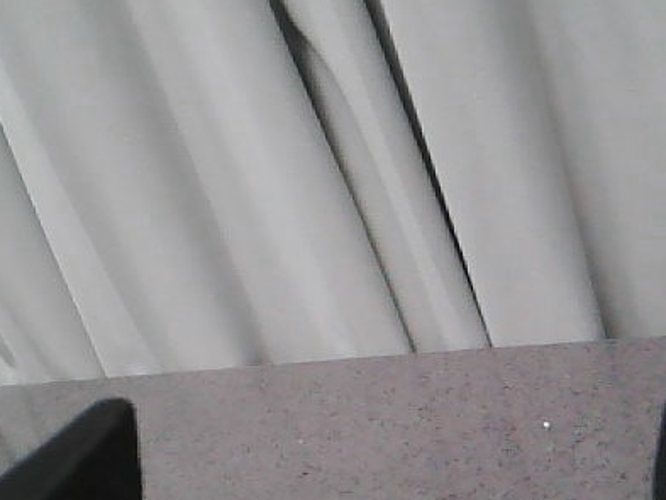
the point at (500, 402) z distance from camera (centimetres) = 61.4
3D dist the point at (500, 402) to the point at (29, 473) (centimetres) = 55.0
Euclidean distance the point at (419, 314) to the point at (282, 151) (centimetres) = 18.4
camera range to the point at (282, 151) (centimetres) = 70.4
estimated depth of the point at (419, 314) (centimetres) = 72.5
